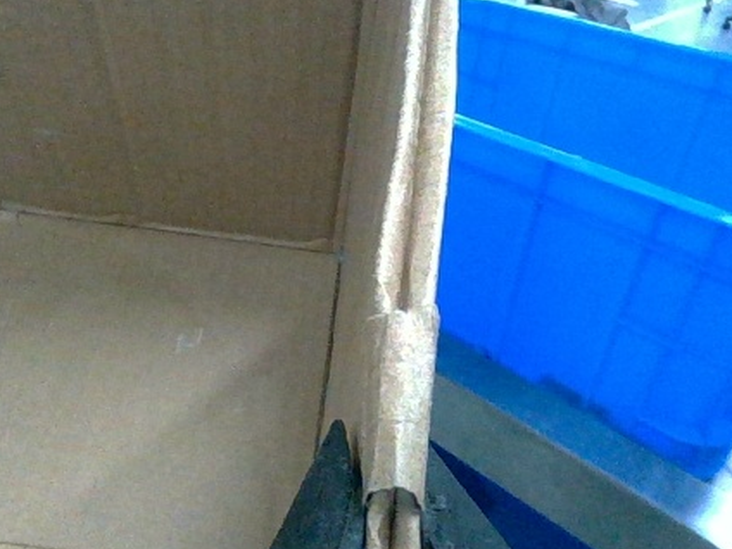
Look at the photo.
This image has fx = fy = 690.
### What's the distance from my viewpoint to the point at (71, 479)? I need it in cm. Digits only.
24.7

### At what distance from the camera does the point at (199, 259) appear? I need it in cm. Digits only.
30.7

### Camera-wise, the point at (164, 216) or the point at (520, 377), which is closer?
point at (164, 216)

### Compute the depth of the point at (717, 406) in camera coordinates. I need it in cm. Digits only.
41.6

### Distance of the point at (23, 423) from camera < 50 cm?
Yes.

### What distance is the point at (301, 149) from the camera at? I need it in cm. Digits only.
26.4

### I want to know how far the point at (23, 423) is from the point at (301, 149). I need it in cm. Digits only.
15.1

